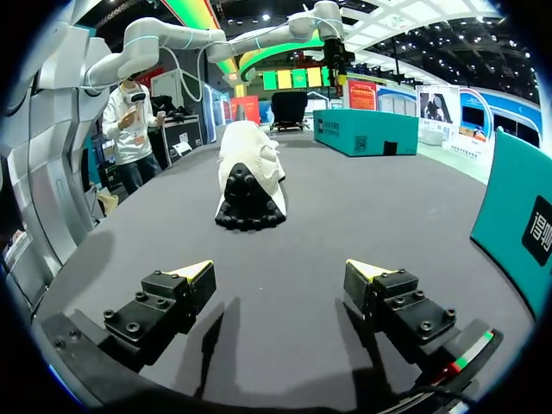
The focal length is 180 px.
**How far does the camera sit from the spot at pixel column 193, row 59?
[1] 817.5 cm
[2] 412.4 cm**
[2]

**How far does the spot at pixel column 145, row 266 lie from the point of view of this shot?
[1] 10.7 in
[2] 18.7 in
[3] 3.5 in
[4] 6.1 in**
[4]

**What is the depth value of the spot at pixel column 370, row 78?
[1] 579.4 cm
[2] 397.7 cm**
[1]

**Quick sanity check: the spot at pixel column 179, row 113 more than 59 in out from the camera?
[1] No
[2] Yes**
[2]

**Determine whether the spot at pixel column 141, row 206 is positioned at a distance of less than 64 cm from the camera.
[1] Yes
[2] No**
[1]

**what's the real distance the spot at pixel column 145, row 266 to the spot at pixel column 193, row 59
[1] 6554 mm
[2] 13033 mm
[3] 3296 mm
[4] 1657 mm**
[1]

